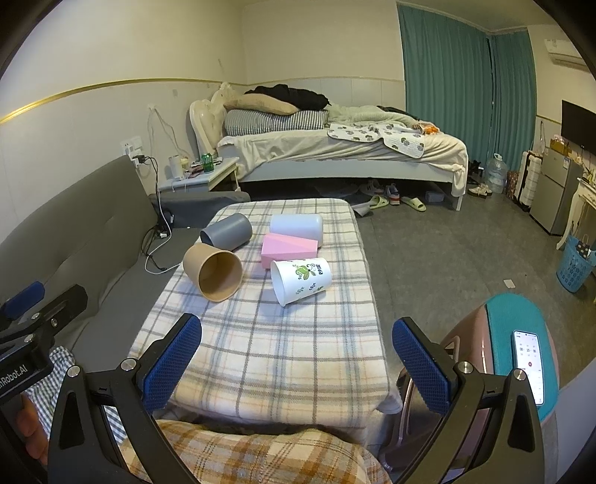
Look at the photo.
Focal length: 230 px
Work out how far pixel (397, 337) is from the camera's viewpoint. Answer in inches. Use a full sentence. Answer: Pixel (397, 337) is at a depth of 3.9 in.
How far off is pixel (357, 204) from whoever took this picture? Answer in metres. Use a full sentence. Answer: Pixel (357, 204) lies at roughly 1.755 m from the camera.
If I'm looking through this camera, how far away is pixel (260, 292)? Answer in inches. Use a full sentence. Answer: Along the camera's viewing axis, pixel (260, 292) is 15.4 in out.
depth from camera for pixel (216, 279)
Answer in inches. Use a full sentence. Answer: Relative to the camera, pixel (216, 279) sits at a depth of 16.6 in.
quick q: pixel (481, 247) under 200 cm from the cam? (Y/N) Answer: Y
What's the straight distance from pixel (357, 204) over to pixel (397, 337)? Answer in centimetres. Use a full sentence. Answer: The estimated distance from pixel (397, 337) to pixel (357, 204) is 175.9 cm.
